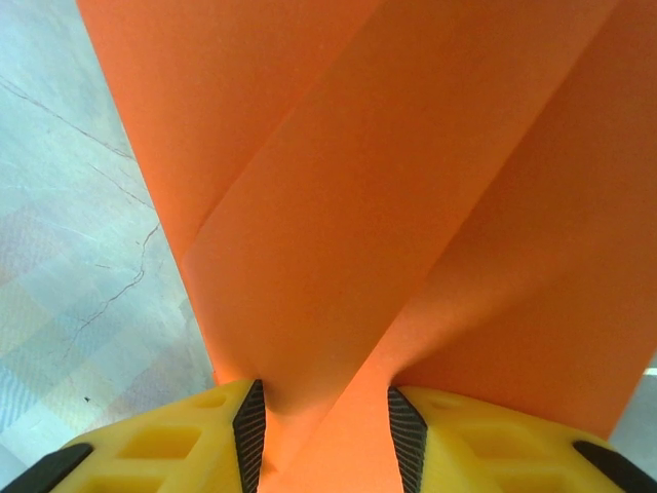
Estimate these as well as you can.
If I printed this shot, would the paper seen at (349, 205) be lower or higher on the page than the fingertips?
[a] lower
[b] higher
b
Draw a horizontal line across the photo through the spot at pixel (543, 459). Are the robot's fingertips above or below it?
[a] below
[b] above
b
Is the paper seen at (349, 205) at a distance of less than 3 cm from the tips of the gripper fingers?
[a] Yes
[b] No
b
